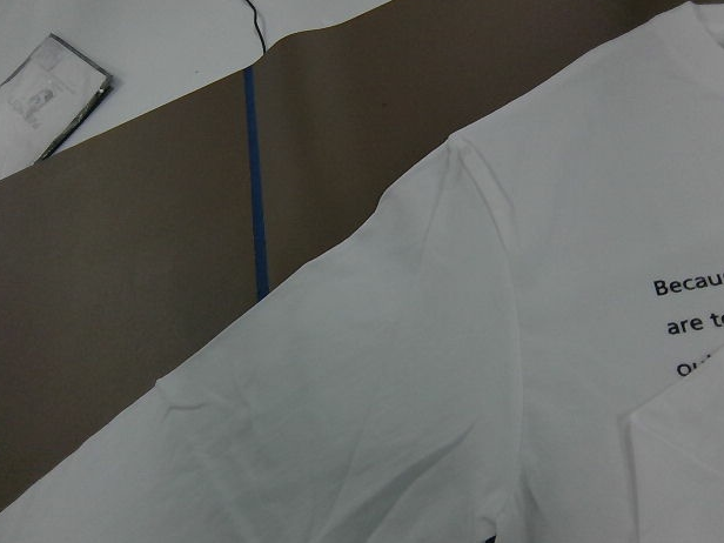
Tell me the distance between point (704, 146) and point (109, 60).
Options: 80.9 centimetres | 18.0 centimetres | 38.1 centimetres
80.9 centimetres
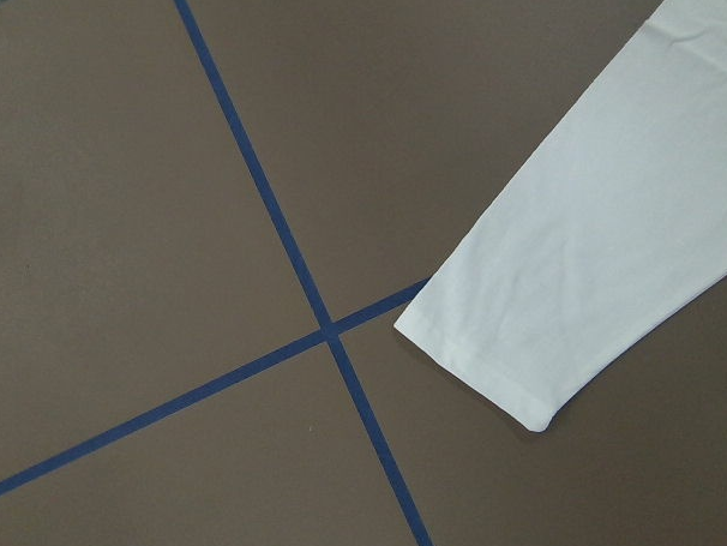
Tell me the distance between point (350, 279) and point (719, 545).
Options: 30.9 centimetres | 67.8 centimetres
30.9 centimetres
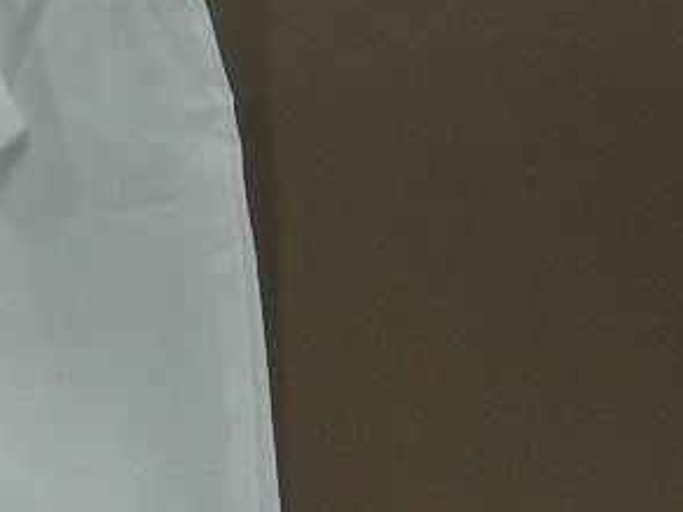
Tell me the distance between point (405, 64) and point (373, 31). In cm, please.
1.3 centimetres
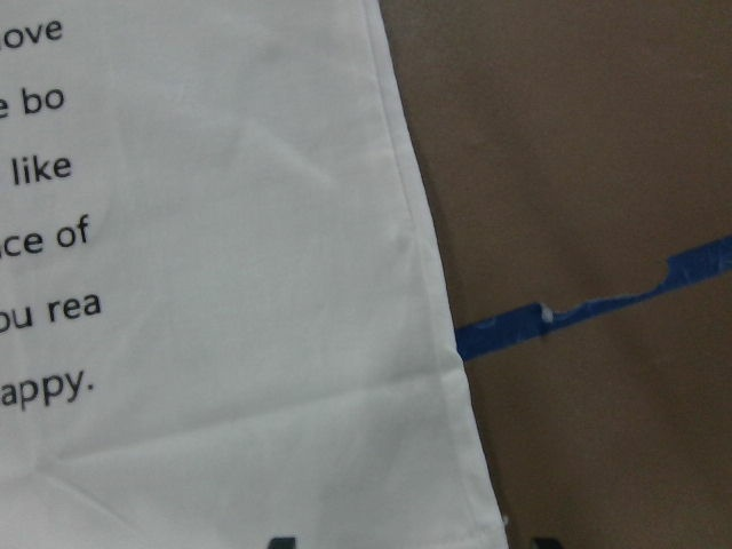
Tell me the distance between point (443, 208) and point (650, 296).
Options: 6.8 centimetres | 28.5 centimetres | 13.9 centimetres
6.8 centimetres
